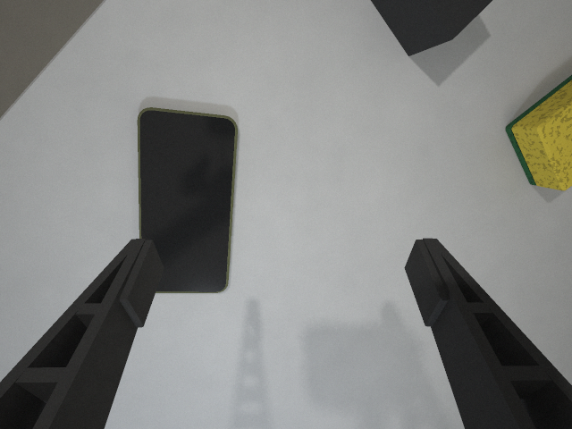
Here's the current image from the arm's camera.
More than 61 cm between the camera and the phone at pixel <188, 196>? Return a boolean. false
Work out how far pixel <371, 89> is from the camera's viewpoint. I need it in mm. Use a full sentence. Pixel <371, 89> is at a depth of 257 mm.
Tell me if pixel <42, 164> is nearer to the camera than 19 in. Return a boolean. true
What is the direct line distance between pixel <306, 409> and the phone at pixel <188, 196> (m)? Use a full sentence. The vector from pixel <306, 409> to the phone at pixel <188, 196> has a length of 0.259 m.
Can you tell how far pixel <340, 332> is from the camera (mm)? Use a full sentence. Relative to the camera, pixel <340, 332> sits at a depth of 317 mm.
